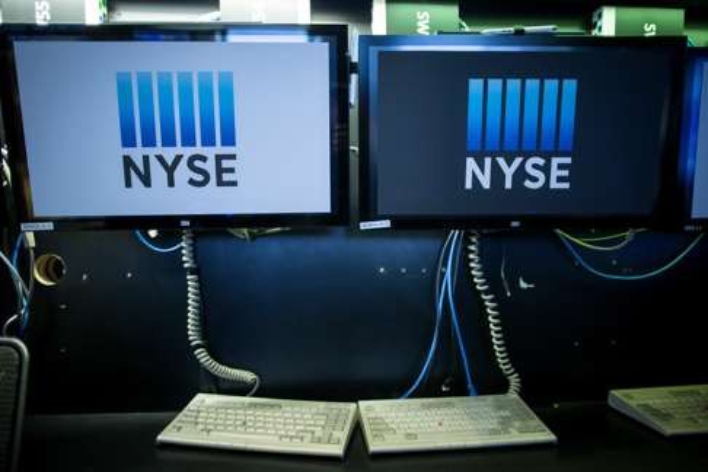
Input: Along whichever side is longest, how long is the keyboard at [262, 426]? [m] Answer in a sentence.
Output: In the real world, the longest dimension of the keyboard at [262, 426] is about 0.37 metres.
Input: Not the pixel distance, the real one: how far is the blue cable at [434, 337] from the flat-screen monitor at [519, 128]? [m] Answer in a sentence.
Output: The blue cable at [434, 337] and the flat-screen monitor at [519, 128] sit about 0.52 metres from each other.
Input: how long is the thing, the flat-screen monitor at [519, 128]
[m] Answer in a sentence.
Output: The true length of the flat-screen monitor at [519, 128], not its pixel size, is 0.64 metres.
